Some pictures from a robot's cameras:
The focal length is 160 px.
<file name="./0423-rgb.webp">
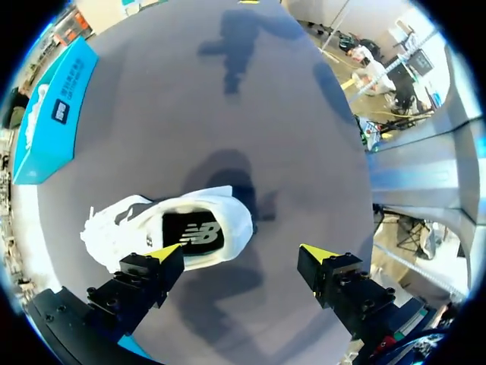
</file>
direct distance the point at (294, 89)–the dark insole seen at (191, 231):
12 in
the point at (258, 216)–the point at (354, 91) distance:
70 in
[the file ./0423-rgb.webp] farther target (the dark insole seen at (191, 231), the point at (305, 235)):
the point at (305, 235)
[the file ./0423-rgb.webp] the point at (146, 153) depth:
9 in
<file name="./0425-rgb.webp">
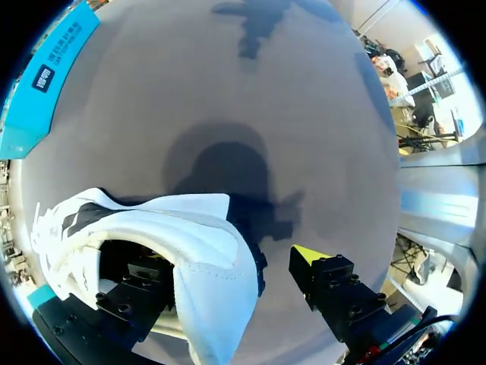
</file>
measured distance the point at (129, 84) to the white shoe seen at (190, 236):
8 in
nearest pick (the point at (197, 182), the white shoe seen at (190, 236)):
the white shoe seen at (190, 236)
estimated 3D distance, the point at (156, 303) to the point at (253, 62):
9 in
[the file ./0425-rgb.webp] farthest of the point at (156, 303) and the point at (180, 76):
the point at (180, 76)
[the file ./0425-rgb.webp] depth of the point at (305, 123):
6 in
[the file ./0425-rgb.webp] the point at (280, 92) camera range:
6 in
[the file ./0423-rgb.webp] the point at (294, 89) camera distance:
10 in
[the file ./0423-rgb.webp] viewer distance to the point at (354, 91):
45 in
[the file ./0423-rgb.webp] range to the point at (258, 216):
9 in
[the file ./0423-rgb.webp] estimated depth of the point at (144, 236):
5 in
